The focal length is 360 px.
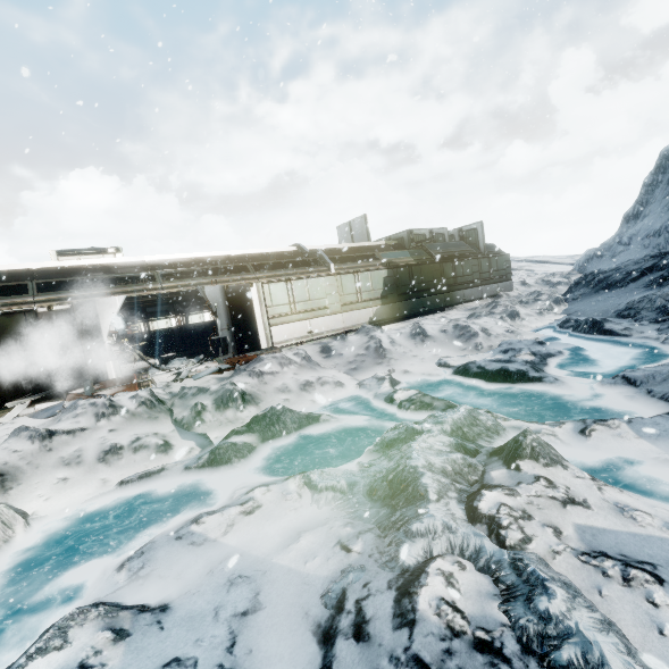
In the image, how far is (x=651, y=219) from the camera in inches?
1228

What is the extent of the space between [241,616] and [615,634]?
2.91 m

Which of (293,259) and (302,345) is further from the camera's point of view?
(293,259)

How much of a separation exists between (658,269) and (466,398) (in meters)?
16.8

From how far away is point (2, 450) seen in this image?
7.03 m

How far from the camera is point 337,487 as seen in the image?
203 inches

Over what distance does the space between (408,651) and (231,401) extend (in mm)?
7281

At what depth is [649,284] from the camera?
1718 cm

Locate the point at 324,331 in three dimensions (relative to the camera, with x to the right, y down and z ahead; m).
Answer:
(-0.45, -0.15, 16.29)

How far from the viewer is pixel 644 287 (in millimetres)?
17182

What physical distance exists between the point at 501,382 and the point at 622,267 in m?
17.7

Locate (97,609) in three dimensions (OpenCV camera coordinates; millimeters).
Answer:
(-2176, 2522, 3345)

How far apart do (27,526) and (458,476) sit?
6.47 m

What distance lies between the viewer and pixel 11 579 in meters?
4.89

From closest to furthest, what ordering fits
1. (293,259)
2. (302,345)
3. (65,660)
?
(65,660)
(302,345)
(293,259)

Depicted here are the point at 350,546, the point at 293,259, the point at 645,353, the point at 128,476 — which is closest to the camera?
the point at 350,546

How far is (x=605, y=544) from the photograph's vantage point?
328 cm

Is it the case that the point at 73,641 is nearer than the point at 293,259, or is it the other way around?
the point at 73,641

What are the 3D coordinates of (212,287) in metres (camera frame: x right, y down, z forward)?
(-4.38, -1.68, 13.20)

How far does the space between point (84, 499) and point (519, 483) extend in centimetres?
693

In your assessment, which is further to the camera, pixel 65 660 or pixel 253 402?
pixel 253 402

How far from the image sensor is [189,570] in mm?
4124

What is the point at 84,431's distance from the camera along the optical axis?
25.7 feet
